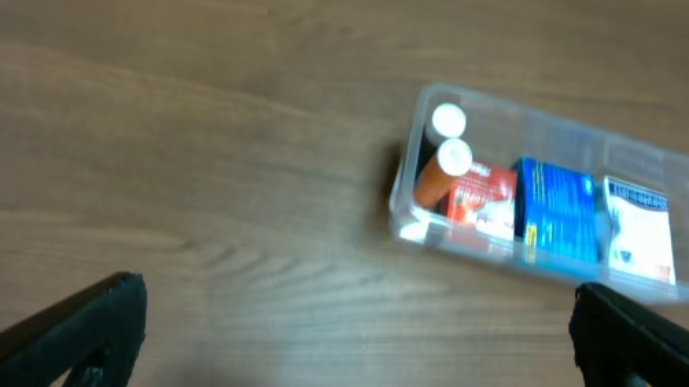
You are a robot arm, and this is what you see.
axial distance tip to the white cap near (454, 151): 0.25 meters
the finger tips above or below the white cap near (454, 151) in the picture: below
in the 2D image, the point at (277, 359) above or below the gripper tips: below
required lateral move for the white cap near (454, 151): right
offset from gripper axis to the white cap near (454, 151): 0.08 meters right, 0.09 meters down
